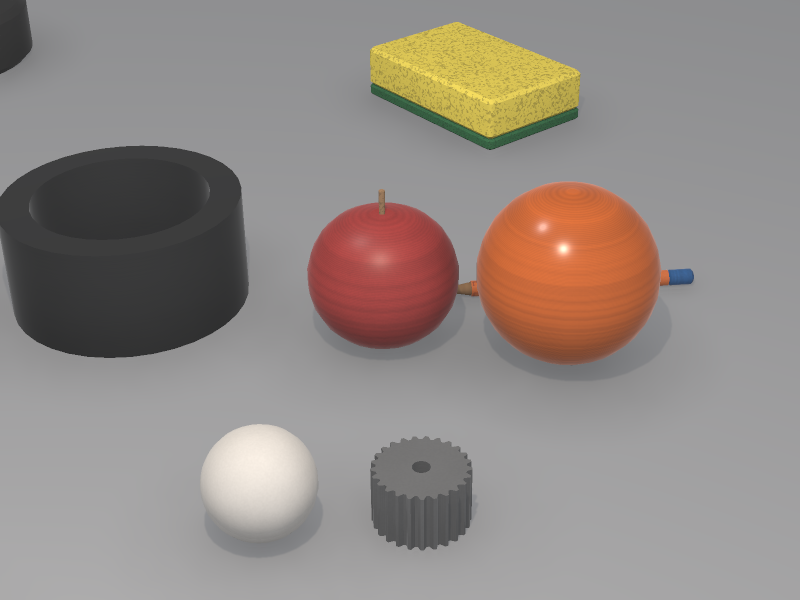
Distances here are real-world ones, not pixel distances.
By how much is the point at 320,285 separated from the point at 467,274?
0.097 meters

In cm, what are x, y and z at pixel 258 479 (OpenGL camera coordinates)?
(-4.6, -5.8, -44.6)

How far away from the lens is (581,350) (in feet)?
1.739

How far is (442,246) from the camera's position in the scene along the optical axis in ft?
1.806

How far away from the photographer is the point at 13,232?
0.561 m

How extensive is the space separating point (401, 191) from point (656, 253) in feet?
0.625

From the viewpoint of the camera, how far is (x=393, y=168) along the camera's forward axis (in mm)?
718

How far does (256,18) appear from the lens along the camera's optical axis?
91.4 centimetres

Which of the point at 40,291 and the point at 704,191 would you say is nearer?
the point at 40,291

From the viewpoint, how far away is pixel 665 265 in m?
0.629

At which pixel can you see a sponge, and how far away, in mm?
[475, 84], 740 mm

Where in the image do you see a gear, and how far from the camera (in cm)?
(421, 492), 45.8 cm

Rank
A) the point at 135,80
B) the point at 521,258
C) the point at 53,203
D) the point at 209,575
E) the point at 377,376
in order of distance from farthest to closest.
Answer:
the point at 135,80, the point at 53,203, the point at 377,376, the point at 521,258, the point at 209,575

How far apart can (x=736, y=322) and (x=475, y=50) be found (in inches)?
10.50

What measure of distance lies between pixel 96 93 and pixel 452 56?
0.210 metres

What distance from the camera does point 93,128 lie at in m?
0.765

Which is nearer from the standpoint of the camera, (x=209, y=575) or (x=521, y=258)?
(x=209, y=575)

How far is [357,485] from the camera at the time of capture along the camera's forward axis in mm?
496

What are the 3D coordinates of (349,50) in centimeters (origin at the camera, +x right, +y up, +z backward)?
(-3.2, 15.6, -86.2)
